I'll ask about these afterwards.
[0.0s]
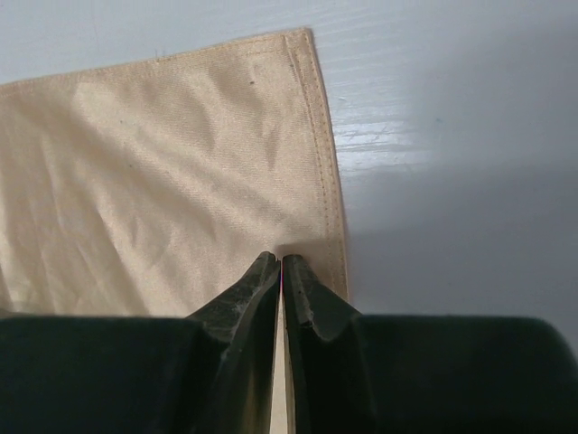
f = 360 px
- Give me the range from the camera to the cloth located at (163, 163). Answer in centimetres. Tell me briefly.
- Estimated at 17.0 cm.
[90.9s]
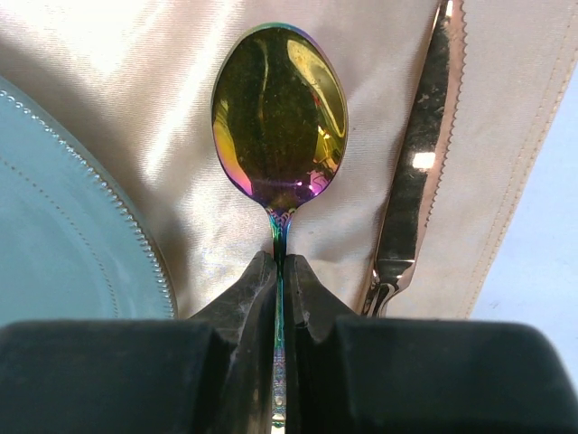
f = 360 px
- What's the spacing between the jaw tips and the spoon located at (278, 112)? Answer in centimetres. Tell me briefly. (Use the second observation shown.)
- 6.6 cm from the fingertips.
